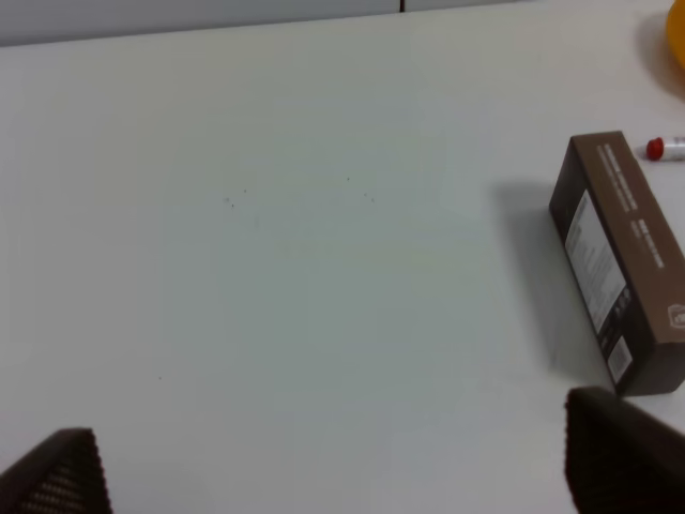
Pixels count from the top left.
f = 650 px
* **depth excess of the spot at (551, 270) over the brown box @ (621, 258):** 7.3 centimeters
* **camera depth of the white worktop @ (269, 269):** 43.7 centimeters
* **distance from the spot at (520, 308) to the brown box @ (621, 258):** 7.6 centimeters
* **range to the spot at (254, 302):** 42.1 centimeters
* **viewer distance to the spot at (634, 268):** 35.4 centimeters
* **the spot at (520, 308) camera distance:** 41.5 centimeters
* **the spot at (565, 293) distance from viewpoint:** 42.3 centimeters
